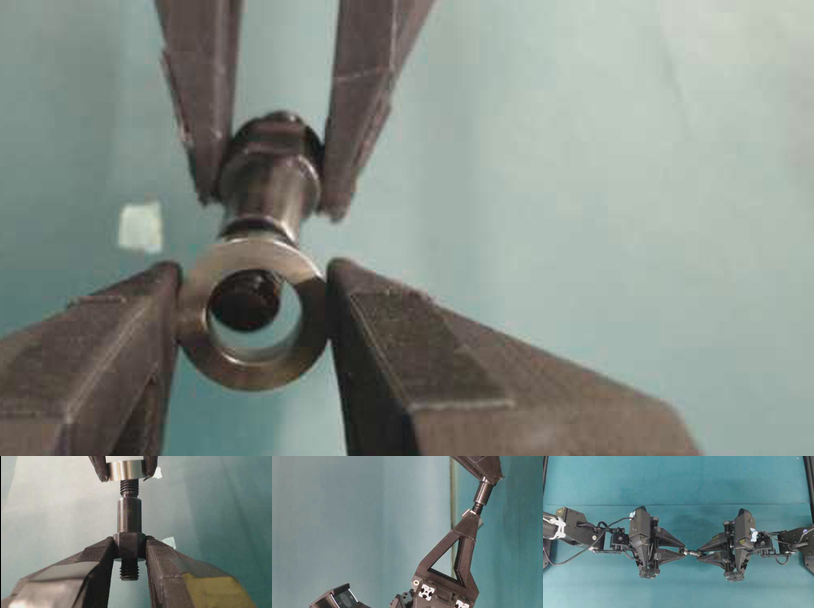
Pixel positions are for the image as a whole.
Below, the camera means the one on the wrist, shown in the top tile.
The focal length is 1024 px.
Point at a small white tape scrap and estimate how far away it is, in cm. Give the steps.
Position in the image: (142, 228)
Opposite edges: (117, 228), (162, 228)
Size in the image = 162 - 117 = 45 px
True size ≈ 1.2 cm
Depth = focal length * true size / size in the image = 1024 * 1.2 / 45 = 27.3 cm
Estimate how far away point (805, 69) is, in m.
0.379
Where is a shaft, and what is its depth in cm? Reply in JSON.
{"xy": [268, 184], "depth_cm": 16.2}
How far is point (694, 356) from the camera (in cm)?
28.6
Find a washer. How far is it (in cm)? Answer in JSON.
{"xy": [252, 368], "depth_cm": 16.1}
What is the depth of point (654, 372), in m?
0.279
